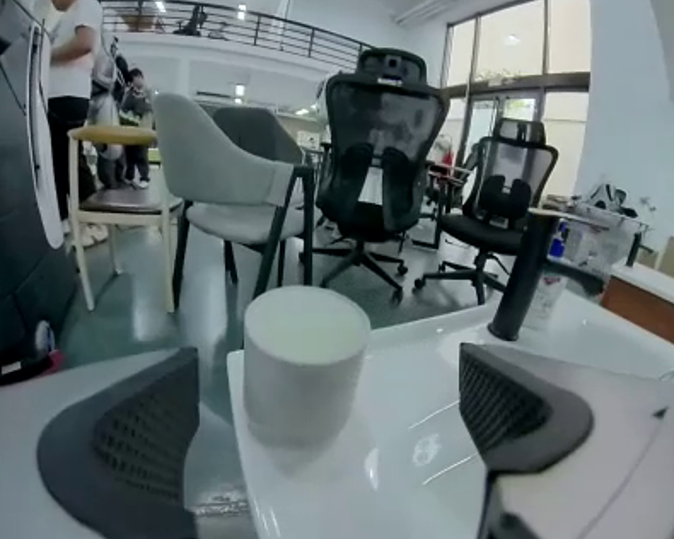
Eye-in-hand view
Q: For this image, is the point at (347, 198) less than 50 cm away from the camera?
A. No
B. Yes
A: A.
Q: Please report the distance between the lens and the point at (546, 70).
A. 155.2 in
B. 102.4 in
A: B.
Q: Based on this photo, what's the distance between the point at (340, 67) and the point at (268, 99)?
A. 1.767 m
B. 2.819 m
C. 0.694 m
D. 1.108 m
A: A.
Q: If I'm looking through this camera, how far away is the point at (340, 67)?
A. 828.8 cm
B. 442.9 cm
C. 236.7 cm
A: B.
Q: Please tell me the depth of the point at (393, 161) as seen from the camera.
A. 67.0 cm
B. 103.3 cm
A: B.
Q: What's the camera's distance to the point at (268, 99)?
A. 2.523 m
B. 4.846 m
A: B.
